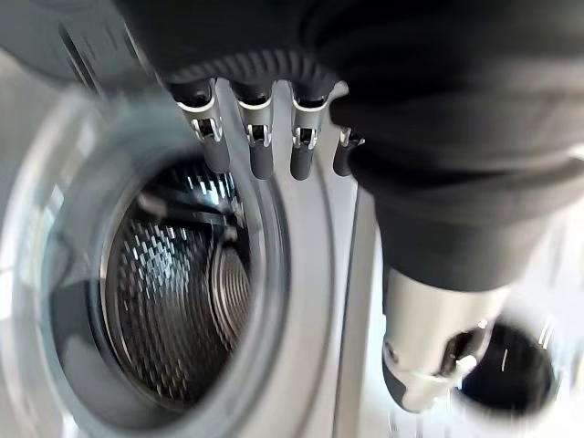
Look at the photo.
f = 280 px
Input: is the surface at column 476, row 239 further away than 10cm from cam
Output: No
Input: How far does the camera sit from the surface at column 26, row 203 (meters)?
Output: Around 0.379m
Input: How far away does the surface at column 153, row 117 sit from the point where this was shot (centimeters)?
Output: Around 30.4cm
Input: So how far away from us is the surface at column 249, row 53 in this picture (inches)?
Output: Around 2.6in
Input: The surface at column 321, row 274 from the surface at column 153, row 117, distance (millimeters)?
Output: Around 250mm
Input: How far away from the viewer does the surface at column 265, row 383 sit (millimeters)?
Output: Around 218mm
